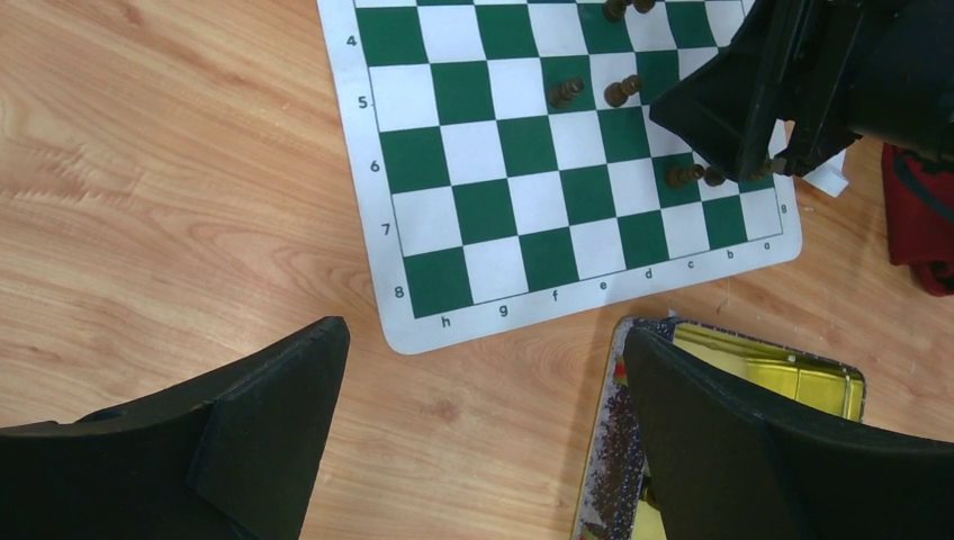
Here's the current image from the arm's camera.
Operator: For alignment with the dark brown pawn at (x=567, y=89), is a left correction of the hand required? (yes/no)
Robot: No
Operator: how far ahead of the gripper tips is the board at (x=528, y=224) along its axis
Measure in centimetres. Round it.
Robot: The board at (x=528, y=224) is 14 cm ahead.
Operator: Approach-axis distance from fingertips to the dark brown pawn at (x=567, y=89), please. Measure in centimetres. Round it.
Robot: 20 cm along the approach axis.
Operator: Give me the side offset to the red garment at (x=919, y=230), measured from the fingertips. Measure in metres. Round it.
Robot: About 0.36 m to the right.
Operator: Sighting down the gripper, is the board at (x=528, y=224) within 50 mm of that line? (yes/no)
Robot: No
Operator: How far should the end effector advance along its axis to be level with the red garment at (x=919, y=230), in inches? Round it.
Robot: 8 in ahead.
